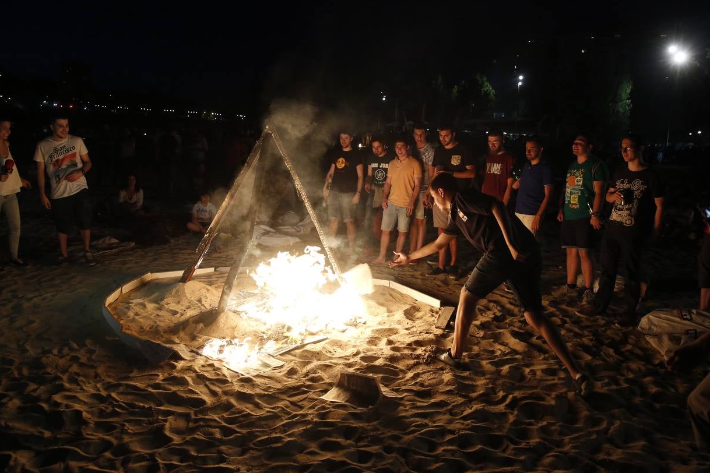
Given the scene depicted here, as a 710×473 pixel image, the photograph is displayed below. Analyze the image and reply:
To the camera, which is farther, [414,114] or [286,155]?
[414,114]

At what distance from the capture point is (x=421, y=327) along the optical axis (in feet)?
16.8

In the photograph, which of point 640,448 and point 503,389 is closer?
point 640,448

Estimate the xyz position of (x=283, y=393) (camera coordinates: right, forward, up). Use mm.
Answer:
(-593, 3772, -1298)

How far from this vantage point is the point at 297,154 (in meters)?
9.55

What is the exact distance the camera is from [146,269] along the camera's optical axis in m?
7.15

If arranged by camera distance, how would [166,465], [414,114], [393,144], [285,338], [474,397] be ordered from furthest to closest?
[414,114] → [393,144] → [285,338] → [474,397] → [166,465]

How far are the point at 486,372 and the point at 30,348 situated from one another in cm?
430

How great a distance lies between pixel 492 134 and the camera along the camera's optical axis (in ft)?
21.3

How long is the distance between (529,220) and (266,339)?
3808 mm

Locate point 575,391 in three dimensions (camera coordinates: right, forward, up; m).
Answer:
(1.83, 3.71, -1.28)

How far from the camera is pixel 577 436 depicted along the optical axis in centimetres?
316

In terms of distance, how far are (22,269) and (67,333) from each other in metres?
2.81

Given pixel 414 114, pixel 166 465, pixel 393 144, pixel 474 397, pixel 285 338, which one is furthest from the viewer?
pixel 414 114

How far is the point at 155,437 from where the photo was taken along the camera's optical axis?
10.4 feet

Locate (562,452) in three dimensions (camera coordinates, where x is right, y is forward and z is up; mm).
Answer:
(1383, 2982, -1437)

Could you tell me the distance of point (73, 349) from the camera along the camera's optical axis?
14.5ft

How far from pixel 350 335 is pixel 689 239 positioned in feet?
27.1

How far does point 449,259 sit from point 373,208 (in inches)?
72.0

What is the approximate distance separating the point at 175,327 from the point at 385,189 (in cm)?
396

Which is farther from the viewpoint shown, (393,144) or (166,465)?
(393,144)

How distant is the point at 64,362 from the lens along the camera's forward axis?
4.16m

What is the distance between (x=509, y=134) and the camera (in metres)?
39.5
